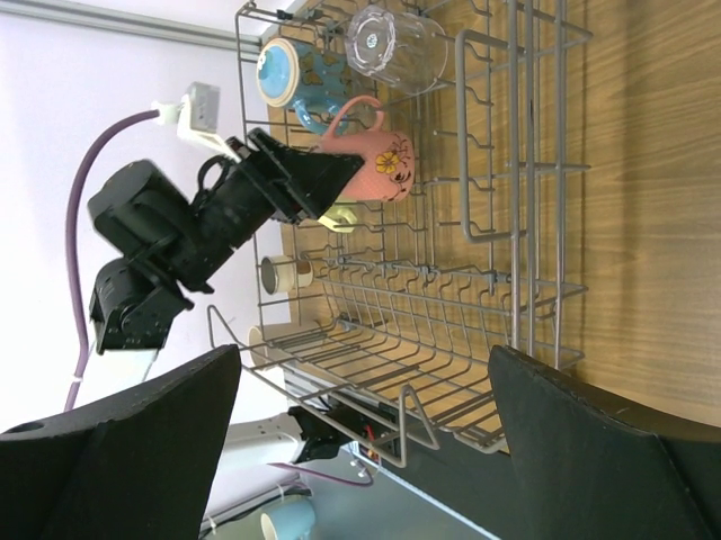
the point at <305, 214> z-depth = 17.1in.
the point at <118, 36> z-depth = 32.6in.
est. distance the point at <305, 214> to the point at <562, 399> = 14.3in.
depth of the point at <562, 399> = 3.9in.
